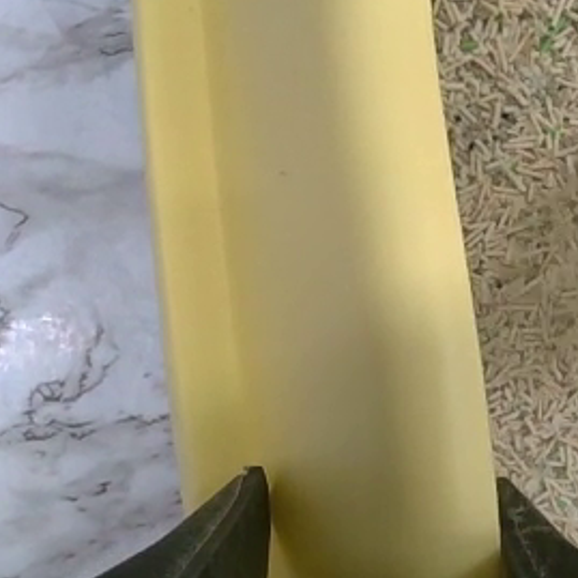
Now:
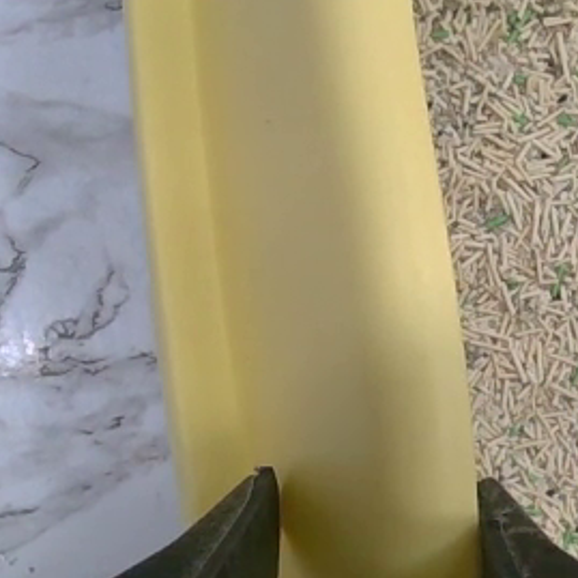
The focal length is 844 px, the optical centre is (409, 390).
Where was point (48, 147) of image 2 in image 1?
[37, 200]
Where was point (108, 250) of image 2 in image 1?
[98, 308]
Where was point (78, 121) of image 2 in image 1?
[69, 173]
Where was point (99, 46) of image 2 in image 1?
[94, 93]
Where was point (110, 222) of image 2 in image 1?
[101, 279]
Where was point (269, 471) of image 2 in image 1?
moved
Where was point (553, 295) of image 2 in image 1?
moved
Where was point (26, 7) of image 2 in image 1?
[18, 53]
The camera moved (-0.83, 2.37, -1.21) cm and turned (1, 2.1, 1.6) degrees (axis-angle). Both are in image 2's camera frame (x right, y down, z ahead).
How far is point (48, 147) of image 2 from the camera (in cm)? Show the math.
Same point in image 1: (37, 200)
Lens distortion: small
With the camera's turn undone = (37, 200) rotated by (-1, -2.1, -1.6) degrees = (-4, 223)
Shift in y = 223 - 147 = 76 px
Pixels from centre = 223 - 390 = -167 px
Depth = (focal length · move down - pixels from centre · move ahead) / shift = (844 · 2.37 - (-167) · (-1.21)) / 76 = (2000.28 - 202.07) / 76 = 1798.21 / 76 = 23.7 cm
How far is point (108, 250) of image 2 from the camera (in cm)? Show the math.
Same point in image 1: (98, 308)
Lens distortion: small
With the camera's turn undone = (98, 308) rotated by (-1, -2.1, -1.6) degrees = (61, 331)
Shift in y = 331 - 250 = 81 px
Pixels from centre = 331 - 390 = -59 px
Depth = (focal length · move down - pixels from centre · move ahead) / shift = (844 · 2.37 - (-59) · (-1.21)) / 81 = (2000.28 - 71.39) / 81 = 1928.89 / 81 = 23.8 cm
